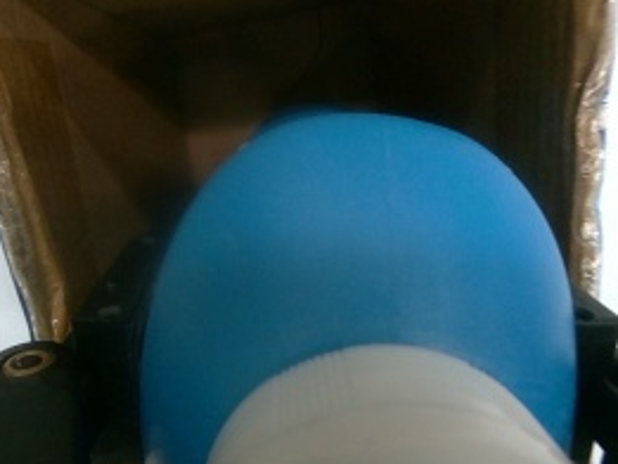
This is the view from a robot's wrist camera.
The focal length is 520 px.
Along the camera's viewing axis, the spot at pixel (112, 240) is 10.6 cm out.
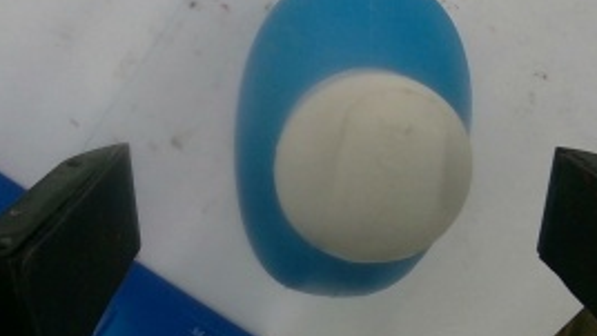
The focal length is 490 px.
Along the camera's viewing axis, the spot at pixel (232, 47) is 26.0 cm out.
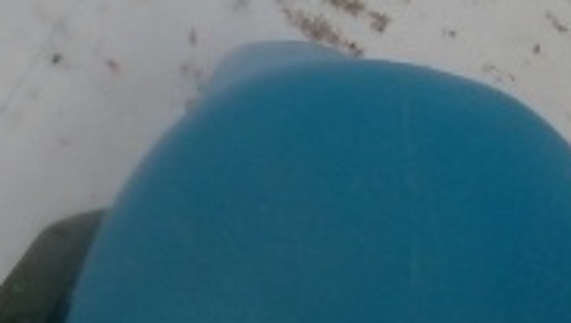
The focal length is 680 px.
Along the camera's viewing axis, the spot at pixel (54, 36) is 20.8 cm out.
